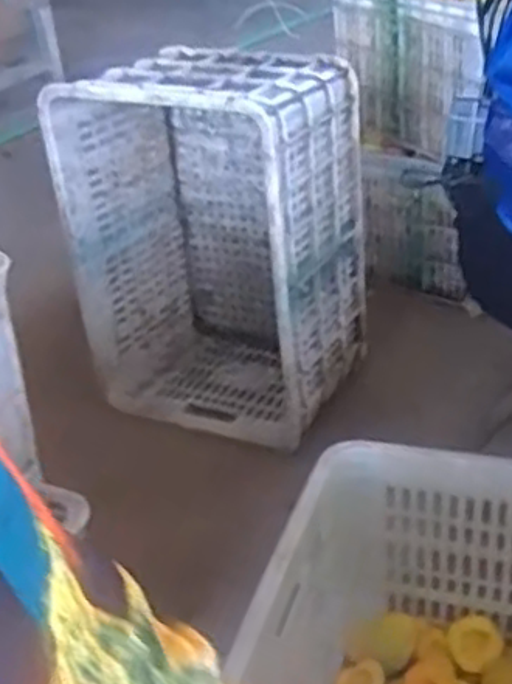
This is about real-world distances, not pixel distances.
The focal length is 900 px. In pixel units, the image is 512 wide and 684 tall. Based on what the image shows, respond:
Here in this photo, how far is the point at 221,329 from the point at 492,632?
81.1 centimetres

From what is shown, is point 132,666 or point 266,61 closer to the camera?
point 132,666

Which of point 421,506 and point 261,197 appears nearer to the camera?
point 421,506

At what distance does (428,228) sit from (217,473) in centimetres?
59.8

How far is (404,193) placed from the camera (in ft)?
5.288

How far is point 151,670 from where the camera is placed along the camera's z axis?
30.7 centimetres

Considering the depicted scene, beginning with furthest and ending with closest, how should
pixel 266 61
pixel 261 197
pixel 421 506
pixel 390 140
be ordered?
pixel 390 140 > pixel 261 197 > pixel 266 61 > pixel 421 506

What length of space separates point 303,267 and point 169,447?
369 millimetres

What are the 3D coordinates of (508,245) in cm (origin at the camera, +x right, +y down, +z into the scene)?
(30.4, -11.6, 106.7)

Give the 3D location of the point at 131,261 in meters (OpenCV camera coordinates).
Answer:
(-0.194, -0.126, 1.445)

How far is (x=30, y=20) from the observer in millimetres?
2763

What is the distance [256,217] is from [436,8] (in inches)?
16.82

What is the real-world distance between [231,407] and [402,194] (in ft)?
1.688

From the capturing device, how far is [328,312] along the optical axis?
4.446ft

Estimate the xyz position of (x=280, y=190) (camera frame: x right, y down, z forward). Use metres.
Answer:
(0.031, -0.191, 1.142)

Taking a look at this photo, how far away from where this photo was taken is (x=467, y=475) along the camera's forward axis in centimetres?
85.6

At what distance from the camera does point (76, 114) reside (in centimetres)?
125.7

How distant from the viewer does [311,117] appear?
117.9 cm

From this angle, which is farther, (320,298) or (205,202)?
(205,202)

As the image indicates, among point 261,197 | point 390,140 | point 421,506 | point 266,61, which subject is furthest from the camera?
point 390,140

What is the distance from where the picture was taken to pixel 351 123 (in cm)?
130.6

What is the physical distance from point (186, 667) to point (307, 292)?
3.209 feet

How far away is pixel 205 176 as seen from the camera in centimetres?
146.5
